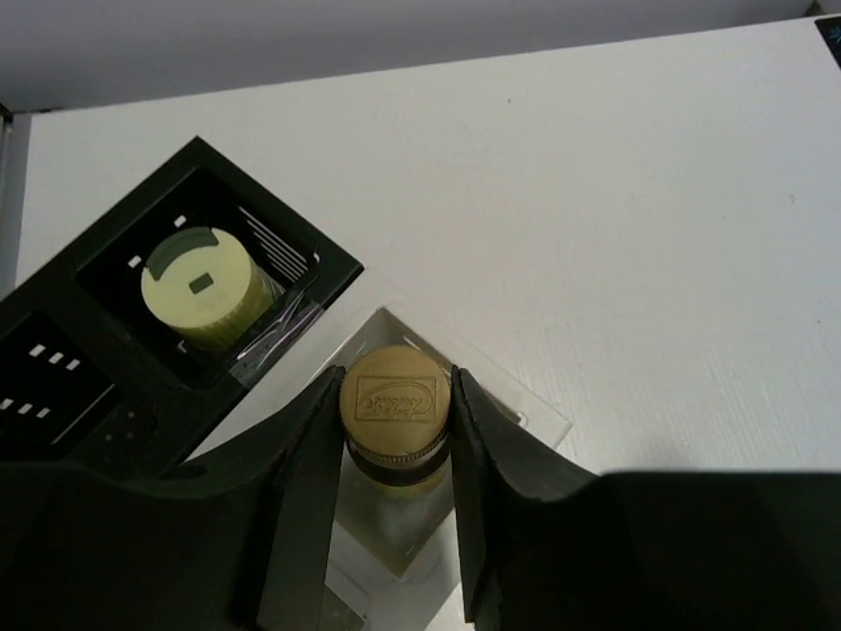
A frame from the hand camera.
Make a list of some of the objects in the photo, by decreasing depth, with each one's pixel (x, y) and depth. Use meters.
black plastic basket: [92, 377], 0.270 m
clear plastic wrapper: [298, 312], 0.214 m
clear plastic tray: [400, 547], 0.189 m

